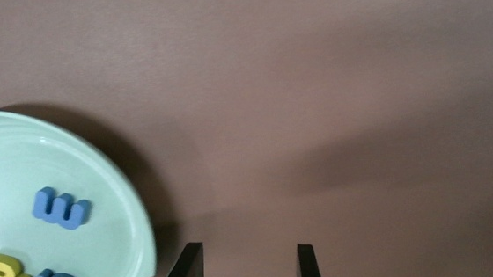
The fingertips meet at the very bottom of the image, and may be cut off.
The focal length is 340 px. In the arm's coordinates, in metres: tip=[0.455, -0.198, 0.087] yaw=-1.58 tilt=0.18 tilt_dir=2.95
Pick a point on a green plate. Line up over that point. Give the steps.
Green plate: at (32, 155)
Where the gripper would land: (260, 193)
Gap right in the picture ≈ -0.166 m
Gap up in the picture ≈ 0.032 m
Picture right, in the arm's axes = (cos(yaw), sin(yaw)) = (cos(-1.58), sin(-1.58)) = (-0.009, -1.000)
Picture up, in the arm's axes = (-sin(yaw), cos(yaw)) = (1.000, -0.009)
Move = gap right × picture right + gap up × picture up = -0.166 × (-0.009, -1.000) + 0.032 × (1.000, -0.009) = (0.033, 0.166) m
New position = tip + move = (0.455, -0.198) + (0.033, 0.166) = (0.488, -0.032) m
Distance to move = √(0.033² + 0.166²) = 0.169 m
Already lined up (within 0.02 m)? 0.169 ≥ 0.02, so no
